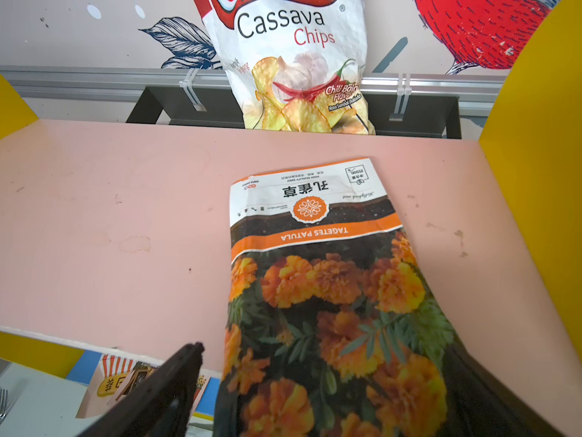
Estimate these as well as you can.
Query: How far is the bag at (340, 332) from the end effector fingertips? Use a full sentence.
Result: The bag at (340, 332) lies roughly 2.1 centimetres from the fingertips.
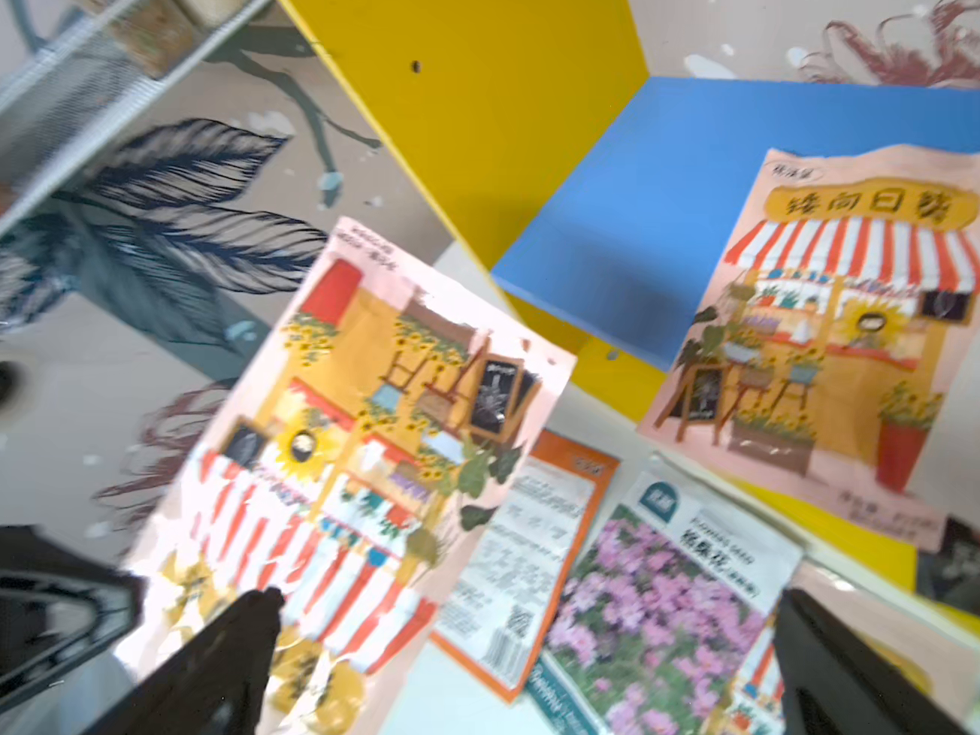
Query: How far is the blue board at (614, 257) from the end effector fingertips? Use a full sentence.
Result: The blue board at (614, 257) lies roughly 24.1 centimetres from the fingertips.
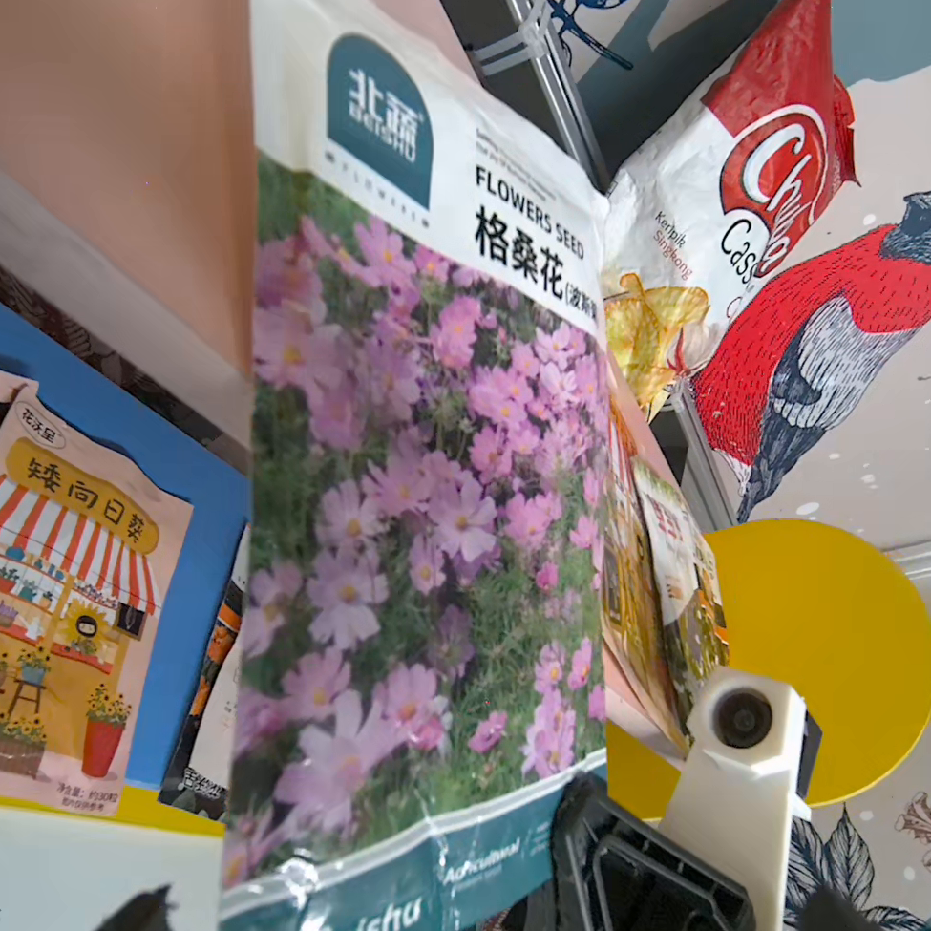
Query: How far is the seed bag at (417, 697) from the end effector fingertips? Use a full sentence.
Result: The seed bag at (417, 697) lies roughly 3.7 centimetres from the fingertips.
